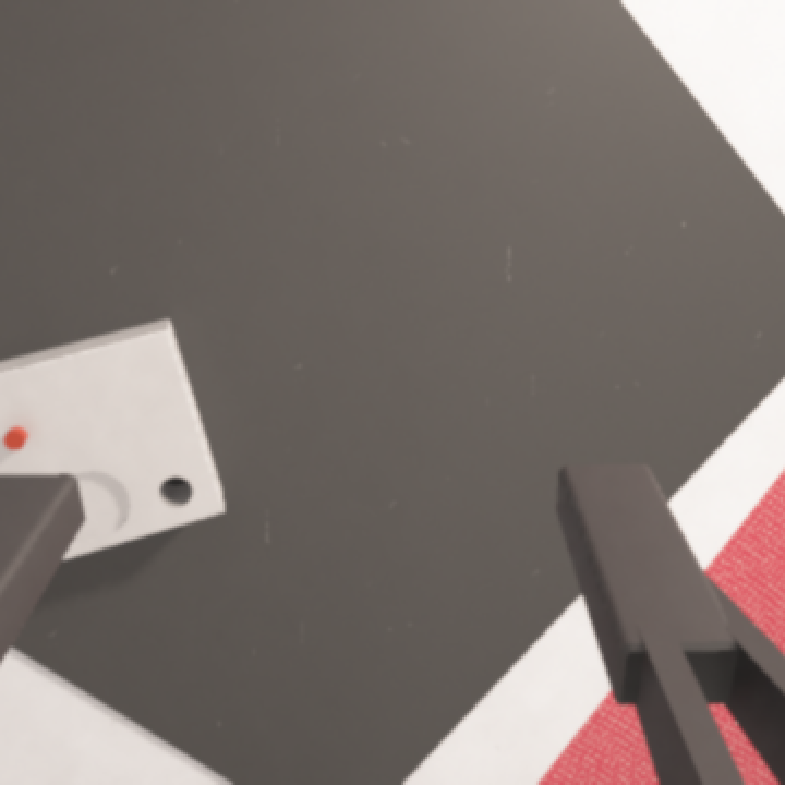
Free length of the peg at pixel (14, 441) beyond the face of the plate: 7 millimetres
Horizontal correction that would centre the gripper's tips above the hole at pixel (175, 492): 110 millimetres
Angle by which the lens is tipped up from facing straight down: 20°
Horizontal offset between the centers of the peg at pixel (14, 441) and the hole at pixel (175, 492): 71 millimetres
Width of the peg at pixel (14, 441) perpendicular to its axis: 9 millimetres
